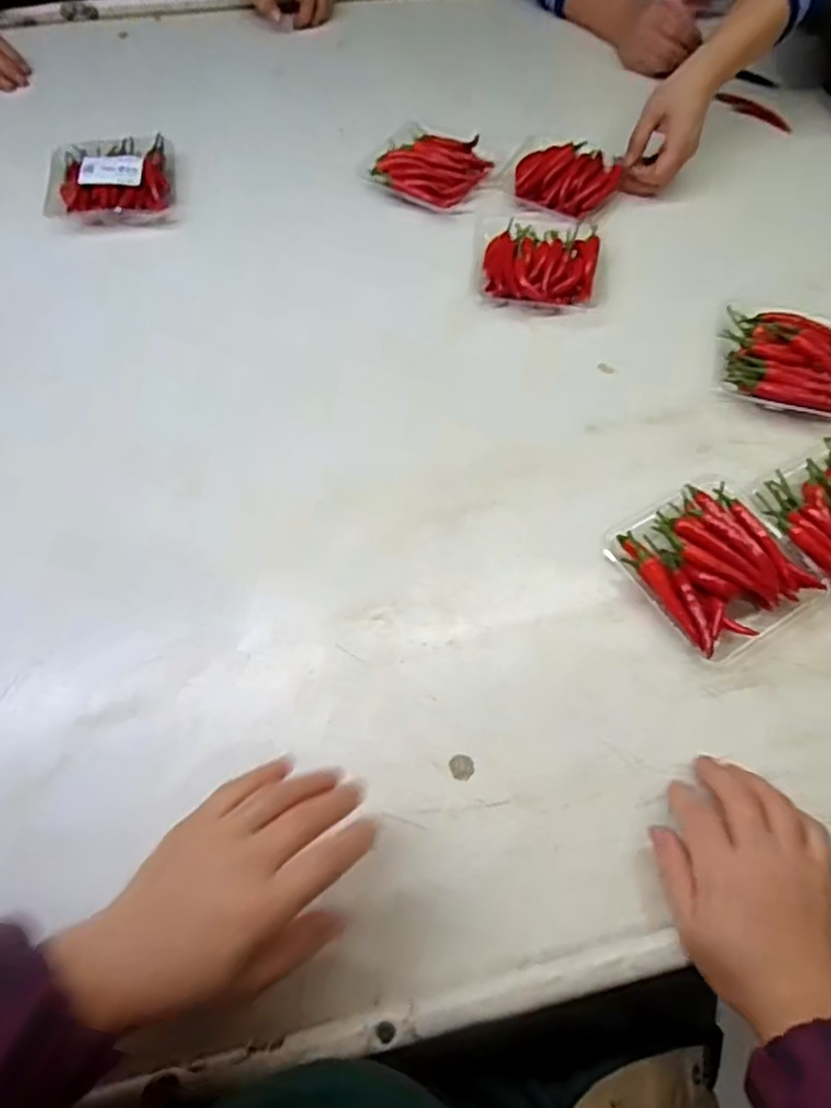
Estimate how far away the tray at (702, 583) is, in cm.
50.1
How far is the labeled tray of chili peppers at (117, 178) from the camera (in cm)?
71.4
